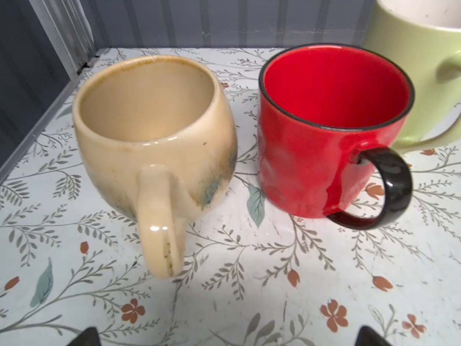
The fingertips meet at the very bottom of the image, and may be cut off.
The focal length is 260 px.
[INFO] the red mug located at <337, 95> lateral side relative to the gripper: Right.
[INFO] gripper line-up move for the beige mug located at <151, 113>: 2.2 inches left, 2.0 inches up.
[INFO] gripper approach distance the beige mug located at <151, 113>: 5.7 inches.
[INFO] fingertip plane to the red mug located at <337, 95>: 5.7 inches.
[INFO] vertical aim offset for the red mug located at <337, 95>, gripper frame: 2.5 inches up.
